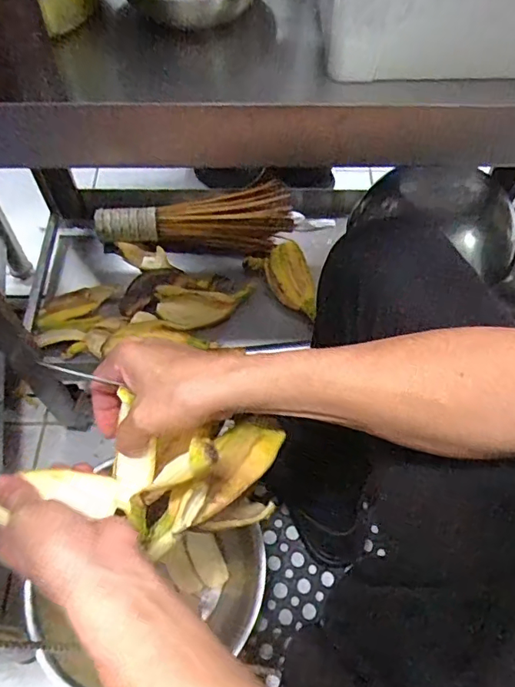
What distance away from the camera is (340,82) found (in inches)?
17.43

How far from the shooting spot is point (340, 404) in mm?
359

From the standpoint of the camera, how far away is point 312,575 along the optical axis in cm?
74.0

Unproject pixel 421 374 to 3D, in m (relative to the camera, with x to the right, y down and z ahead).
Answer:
(0.108, 0.021, 0.342)

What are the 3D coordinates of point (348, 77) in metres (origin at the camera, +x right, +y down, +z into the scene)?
(0.077, -0.226, 0.440)

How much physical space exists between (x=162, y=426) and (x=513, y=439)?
23.5 centimetres

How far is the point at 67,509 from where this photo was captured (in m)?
0.36

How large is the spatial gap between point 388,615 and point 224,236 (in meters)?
0.55

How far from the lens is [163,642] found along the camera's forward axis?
301 mm

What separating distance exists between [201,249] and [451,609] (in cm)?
57.9

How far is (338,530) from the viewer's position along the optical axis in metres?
0.68

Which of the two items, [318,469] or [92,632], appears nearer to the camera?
[92,632]

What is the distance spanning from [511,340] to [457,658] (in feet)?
0.68

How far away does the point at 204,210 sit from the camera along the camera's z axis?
758 millimetres

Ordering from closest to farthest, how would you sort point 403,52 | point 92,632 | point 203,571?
point 92,632
point 403,52
point 203,571

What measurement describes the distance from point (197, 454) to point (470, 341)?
0.20 metres

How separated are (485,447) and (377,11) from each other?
33.0cm

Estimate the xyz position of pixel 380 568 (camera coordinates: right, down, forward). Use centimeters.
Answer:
(10.1, 18.6, 42.7)

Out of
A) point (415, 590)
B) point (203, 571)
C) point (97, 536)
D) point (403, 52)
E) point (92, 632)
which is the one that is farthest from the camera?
point (203, 571)

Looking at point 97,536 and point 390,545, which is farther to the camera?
point 390,545

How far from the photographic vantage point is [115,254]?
2.573 feet

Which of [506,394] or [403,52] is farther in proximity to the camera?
[403,52]

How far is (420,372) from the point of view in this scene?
343 millimetres
